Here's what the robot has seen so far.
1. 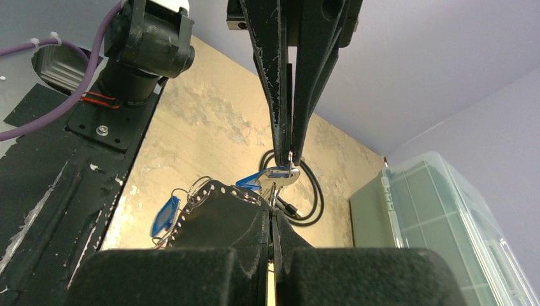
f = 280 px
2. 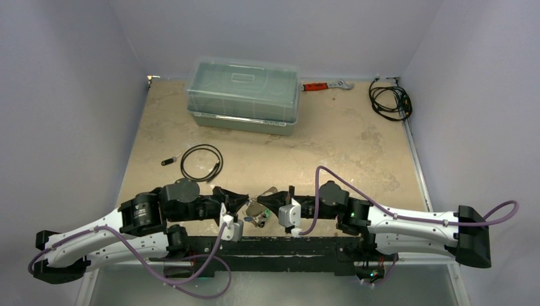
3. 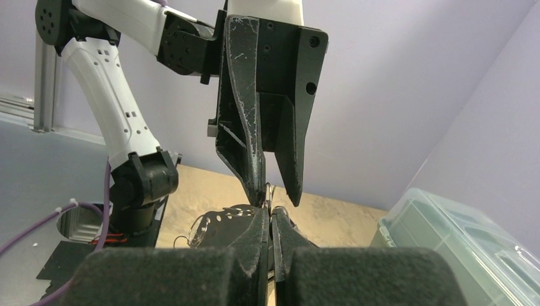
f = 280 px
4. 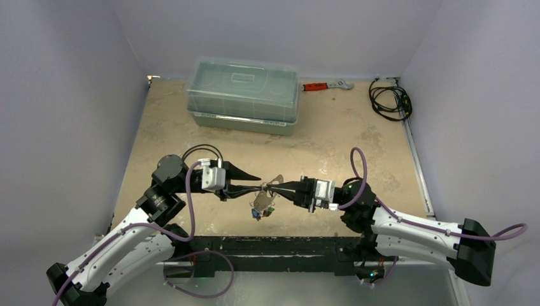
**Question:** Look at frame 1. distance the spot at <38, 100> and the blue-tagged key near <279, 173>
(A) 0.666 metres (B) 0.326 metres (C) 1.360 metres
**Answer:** B

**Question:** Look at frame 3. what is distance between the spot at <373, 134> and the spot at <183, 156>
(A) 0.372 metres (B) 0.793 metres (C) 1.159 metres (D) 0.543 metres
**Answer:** D

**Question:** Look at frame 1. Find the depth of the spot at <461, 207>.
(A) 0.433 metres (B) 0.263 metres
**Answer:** A

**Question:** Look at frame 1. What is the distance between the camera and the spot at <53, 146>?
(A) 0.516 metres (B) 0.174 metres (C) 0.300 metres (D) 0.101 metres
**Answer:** C

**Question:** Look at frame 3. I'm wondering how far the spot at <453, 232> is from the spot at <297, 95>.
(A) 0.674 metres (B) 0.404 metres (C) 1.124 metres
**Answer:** B

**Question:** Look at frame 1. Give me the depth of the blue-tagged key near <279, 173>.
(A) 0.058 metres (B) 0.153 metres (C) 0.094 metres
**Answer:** B

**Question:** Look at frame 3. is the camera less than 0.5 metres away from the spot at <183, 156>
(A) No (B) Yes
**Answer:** A

